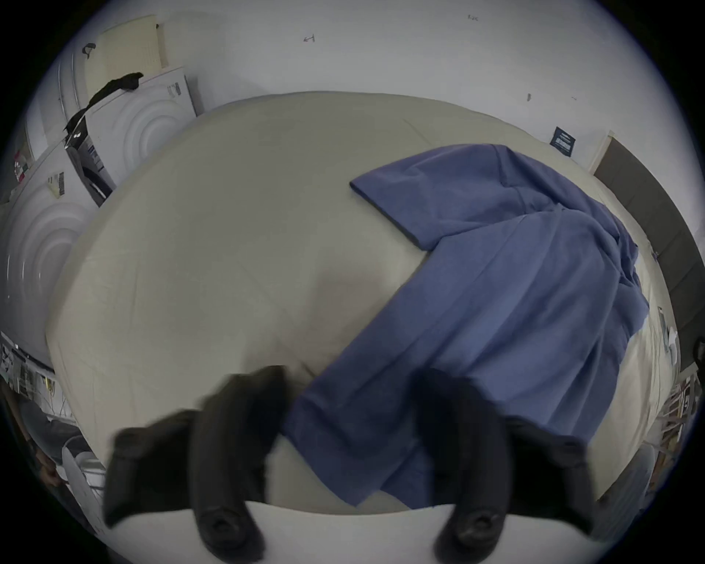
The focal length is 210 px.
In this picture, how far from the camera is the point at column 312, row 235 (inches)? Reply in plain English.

Estimated at 6.0 inches.

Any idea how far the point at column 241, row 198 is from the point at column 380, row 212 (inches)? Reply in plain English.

approx 5.4 inches

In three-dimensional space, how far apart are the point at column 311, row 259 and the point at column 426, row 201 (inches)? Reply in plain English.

Roughly 5.0 inches.

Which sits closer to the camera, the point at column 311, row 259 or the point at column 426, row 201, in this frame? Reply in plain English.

The nearer one is the point at column 311, row 259.

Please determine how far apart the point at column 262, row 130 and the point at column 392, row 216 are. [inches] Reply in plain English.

Somewhere around 12.8 inches.

